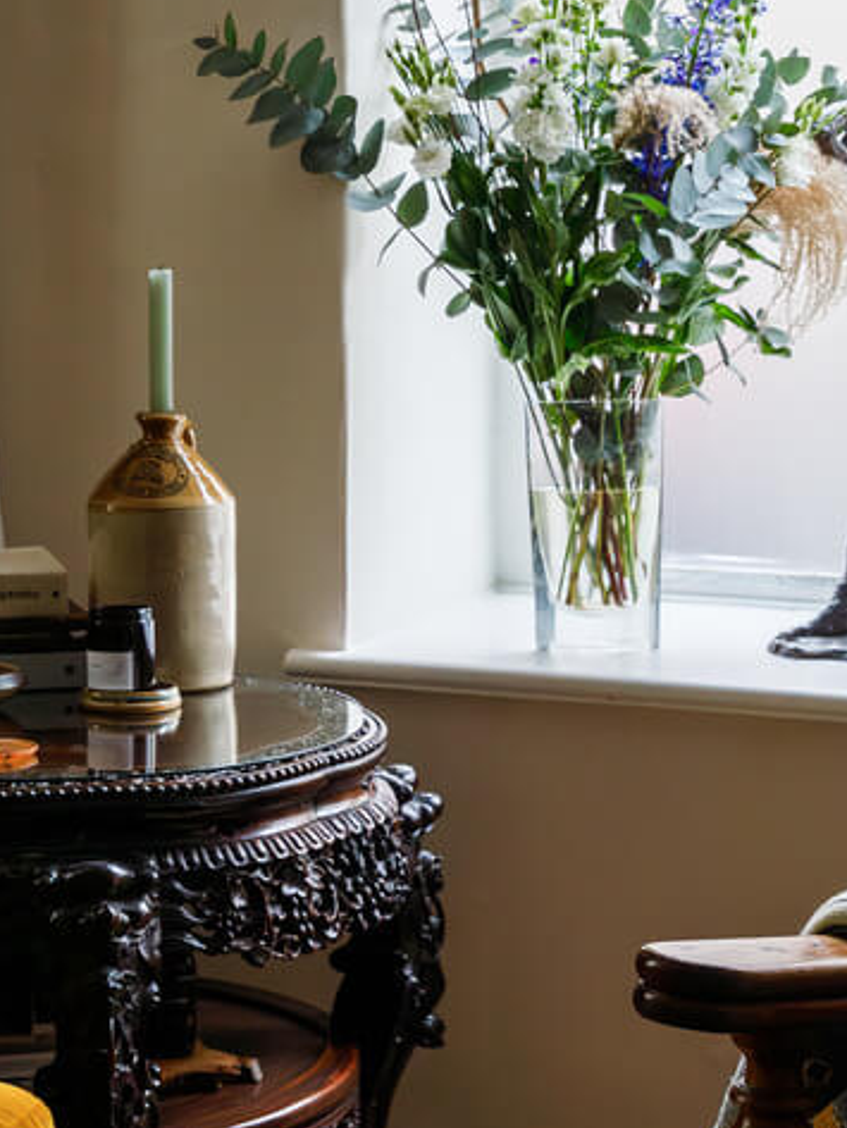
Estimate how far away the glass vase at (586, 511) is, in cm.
272.1
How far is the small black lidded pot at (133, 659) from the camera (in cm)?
234.6
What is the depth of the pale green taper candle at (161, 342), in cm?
249.0
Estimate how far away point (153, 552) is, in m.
2.46
